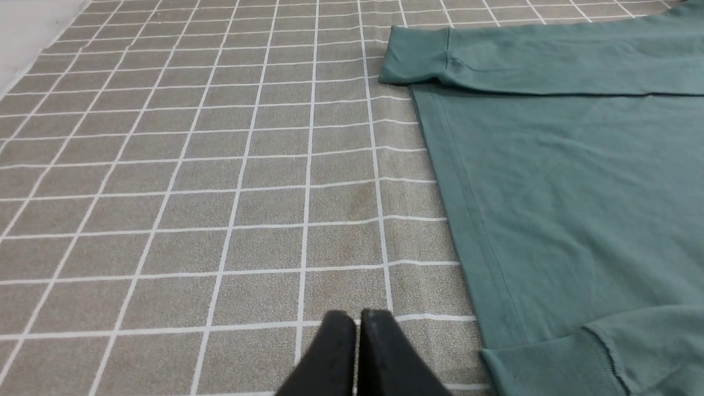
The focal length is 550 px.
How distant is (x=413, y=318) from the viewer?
0.289m

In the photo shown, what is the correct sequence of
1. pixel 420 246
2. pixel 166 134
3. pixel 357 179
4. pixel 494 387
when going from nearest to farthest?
pixel 494 387 < pixel 420 246 < pixel 357 179 < pixel 166 134

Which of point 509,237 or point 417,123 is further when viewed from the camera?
point 417,123

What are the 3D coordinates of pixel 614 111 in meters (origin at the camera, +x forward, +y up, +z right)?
(0.440, 0.068, 0.206)

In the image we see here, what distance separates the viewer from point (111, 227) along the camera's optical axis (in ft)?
1.162

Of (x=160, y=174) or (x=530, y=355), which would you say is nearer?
(x=530, y=355)

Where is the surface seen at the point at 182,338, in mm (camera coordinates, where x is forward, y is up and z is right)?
(284, -73, -88)

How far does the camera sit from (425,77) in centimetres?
48.6

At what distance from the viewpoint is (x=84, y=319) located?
296mm

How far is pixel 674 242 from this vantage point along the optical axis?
0.328 m

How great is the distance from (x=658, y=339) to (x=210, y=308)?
0.230 metres

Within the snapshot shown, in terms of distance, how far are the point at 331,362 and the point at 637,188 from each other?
340 millimetres

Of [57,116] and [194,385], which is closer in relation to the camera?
[194,385]

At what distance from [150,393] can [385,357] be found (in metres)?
0.206

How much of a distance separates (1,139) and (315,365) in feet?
1.478

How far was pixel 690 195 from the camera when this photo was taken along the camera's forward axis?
360mm

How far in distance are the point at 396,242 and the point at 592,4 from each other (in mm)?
451

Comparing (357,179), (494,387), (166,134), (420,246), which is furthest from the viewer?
(166,134)

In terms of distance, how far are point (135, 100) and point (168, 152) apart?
0.314ft

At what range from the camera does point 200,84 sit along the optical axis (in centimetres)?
50.6

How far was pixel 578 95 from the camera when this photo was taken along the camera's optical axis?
466 mm

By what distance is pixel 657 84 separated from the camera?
46.1cm

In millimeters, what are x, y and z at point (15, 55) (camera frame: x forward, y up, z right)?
(561, 144, -340)
